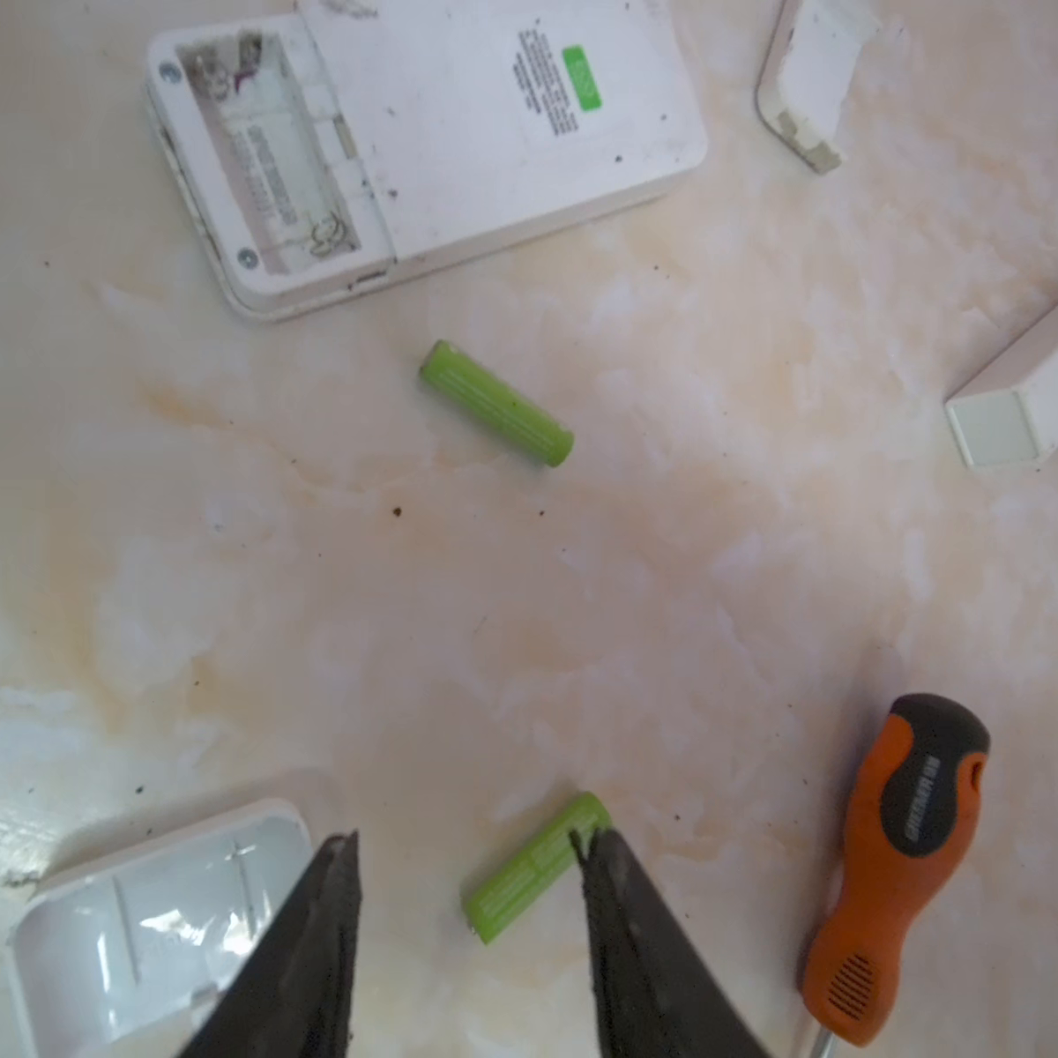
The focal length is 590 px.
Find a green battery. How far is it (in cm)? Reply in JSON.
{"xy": [452, 372], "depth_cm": 14.4}
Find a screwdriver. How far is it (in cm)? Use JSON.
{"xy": [911, 817], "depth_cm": 18.0}
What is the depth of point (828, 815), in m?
0.200
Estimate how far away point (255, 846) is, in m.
0.132
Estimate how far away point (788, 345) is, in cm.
20.0
